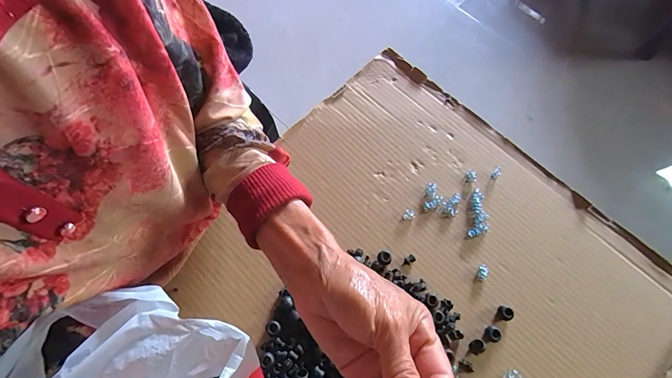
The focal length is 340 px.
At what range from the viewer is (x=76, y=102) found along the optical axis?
193 millimetres

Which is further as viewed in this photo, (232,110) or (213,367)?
(232,110)

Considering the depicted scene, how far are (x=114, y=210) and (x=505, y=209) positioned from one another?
389mm

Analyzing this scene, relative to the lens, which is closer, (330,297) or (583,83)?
(330,297)

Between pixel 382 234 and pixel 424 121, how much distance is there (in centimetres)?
15.9

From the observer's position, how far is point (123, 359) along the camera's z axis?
0.24m

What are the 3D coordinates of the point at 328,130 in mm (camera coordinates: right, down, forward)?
(-9, -74, 427)

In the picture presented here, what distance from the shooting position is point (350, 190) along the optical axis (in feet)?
1.32

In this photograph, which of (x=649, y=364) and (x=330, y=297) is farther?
(x=649, y=364)

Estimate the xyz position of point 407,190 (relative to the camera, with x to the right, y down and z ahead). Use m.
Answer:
(0.085, 0.002, 0.406)

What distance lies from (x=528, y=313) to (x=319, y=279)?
26.3 centimetres

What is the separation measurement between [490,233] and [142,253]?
14.11 inches

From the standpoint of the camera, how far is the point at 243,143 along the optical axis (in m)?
0.30

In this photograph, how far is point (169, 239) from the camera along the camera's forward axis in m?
0.33

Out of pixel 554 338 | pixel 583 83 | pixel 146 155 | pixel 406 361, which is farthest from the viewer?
pixel 583 83

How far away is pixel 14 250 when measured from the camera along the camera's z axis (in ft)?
0.66

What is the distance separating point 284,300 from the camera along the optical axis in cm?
35.2

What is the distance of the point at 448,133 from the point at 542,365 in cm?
27.1

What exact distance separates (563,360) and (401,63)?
0.39 m

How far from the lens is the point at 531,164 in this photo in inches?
16.55

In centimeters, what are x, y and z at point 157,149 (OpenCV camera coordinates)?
(-12.9, -2.9, 24.6)

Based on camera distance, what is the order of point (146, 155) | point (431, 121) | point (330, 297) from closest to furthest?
1. point (330, 297)
2. point (146, 155)
3. point (431, 121)

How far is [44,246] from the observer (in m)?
0.22
